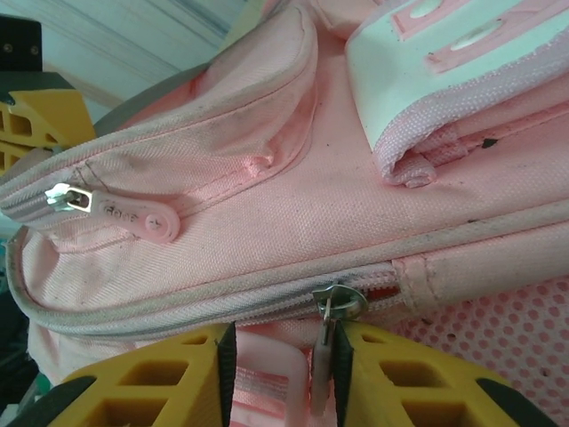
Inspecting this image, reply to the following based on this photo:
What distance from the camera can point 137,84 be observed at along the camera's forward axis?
0.651 metres

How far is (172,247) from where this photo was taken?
0.383ft

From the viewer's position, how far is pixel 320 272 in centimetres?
8.8

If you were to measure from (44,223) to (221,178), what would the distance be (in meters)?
0.075

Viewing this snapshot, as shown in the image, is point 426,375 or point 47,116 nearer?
point 426,375

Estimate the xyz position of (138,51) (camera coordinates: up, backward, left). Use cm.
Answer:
(28.3, -61.4, 25.5)

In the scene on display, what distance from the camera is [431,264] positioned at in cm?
8.1

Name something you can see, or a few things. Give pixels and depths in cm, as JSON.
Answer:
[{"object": "metal slider", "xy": [338, 298], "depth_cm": 8.5}]

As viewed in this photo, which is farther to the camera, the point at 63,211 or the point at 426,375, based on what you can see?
the point at 63,211

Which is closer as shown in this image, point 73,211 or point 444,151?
point 444,151

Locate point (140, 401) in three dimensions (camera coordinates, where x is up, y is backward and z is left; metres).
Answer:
(-0.032, -0.059, 0.024)

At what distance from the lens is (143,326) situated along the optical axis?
111mm

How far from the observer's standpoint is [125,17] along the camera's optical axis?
57.5 centimetres

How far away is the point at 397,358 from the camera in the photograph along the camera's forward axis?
2.79 inches

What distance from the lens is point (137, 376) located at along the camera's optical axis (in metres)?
0.069

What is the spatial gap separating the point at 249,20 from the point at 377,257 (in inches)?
20.96

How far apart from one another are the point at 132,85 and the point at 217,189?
63.2 centimetres
